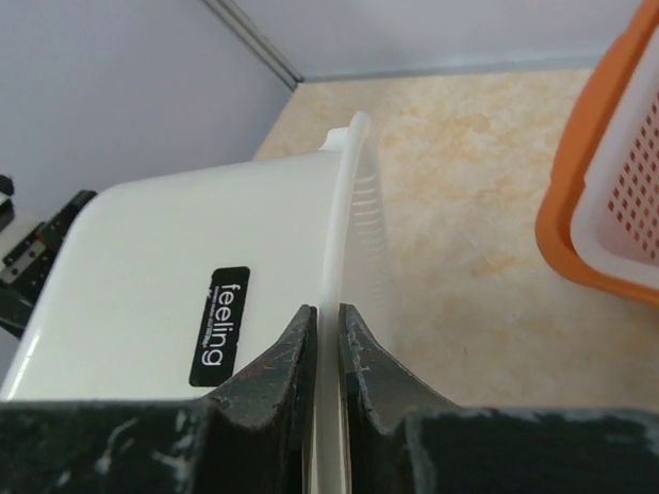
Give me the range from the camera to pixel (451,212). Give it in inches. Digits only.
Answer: 20.7
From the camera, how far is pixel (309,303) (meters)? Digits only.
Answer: 0.152
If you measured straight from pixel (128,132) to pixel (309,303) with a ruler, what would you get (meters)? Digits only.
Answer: 0.763
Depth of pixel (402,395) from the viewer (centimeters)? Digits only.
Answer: 7.8
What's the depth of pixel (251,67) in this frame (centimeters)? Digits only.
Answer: 91.2
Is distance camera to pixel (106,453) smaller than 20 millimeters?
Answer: no
